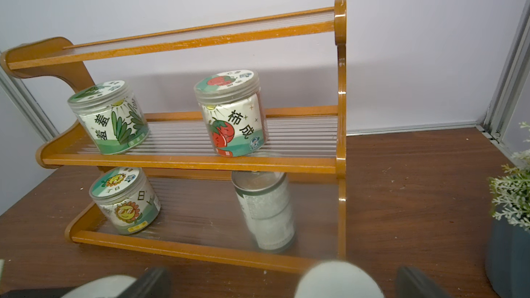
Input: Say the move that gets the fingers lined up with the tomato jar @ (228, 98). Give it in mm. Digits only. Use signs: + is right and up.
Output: [-53, 4]
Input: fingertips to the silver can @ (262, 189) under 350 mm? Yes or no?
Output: Yes.
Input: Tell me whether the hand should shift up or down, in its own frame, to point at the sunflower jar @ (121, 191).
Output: down
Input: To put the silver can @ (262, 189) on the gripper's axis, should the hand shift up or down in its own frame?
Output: down
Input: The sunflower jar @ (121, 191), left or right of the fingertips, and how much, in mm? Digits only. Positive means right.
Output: -249
